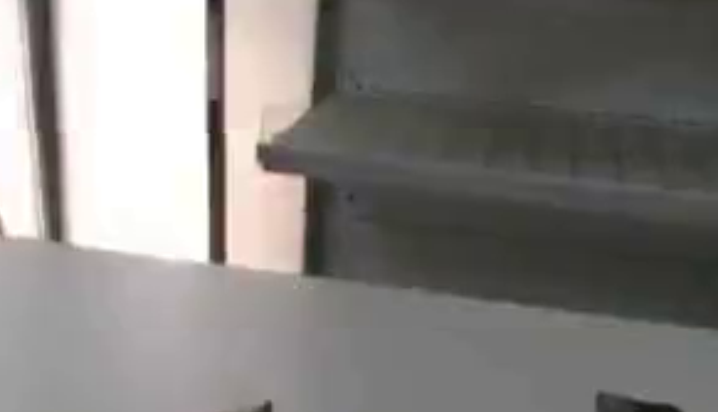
Can you tell if the spot at (511, 55) is more than 7.1 ft away from the camera? no
Can you tell if the spot at (124, 166) is more than 4 ft away from the camera? yes
Can you tell if the spot at (692, 245) is more than 3 ft away from the camera? yes
Can you tell if the spot at (97, 218) is more than 10 ft away from the camera? no
Can you tell if the spot at (193, 351) is more than 0.7 ft away from the camera? yes
Can you tell if the spot at (11, 280) is more than 1.1 ft away from the camera? yes
Estimate the real-world distance between the spot at (90, 25) and the spot at (97, 218). Report lengths in feet. Just the number. 1.4
Distance from the spot at (511, 55) to the spot at (124, 166) (feet)? Just the number. 3.1
